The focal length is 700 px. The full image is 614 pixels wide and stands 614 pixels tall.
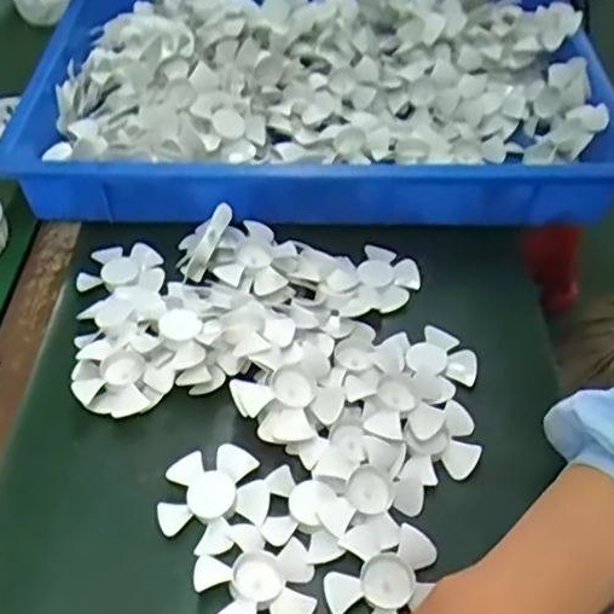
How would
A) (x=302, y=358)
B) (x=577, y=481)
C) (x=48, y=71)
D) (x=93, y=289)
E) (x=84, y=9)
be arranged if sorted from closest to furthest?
1. (x=577, y=481)
2. (x=302, y=358)
3. (x=93, y=289)
4. (x=48, y=71)
5. (x=84, y=9)

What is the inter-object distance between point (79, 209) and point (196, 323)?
19.3cm

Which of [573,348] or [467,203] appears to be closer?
[467,203]

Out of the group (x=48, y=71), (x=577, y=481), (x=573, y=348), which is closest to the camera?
(x=577, y=481)

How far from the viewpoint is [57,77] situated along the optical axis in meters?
0.701

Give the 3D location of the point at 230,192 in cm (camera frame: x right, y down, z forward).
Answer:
(-6.6, -9.8, 60.5)

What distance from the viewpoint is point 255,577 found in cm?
41.2

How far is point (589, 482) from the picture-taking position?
35.6 centimetres

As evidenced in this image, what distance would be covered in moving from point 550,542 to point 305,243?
0.333 meters

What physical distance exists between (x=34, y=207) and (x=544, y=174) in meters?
0.443

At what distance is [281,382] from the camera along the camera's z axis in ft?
1.576

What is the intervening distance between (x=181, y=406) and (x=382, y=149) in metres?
0.320

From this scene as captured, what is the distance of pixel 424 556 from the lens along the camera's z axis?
42.4cm

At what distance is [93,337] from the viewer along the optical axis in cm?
53.6

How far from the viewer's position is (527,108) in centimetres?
77.7

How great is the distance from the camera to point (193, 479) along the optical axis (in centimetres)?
45.7

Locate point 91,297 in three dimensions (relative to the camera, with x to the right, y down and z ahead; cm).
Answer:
(-18.0, -0.7, 58.4)

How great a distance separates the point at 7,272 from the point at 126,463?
23.4 centimetres

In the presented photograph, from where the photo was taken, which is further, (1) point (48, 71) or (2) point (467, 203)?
(1) point (48, 71)

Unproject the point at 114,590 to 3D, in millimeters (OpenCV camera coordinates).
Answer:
(-117, 172, 417)

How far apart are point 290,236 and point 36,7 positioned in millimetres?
596

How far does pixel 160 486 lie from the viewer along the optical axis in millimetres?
461

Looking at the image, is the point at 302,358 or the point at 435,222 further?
the point at 435,222
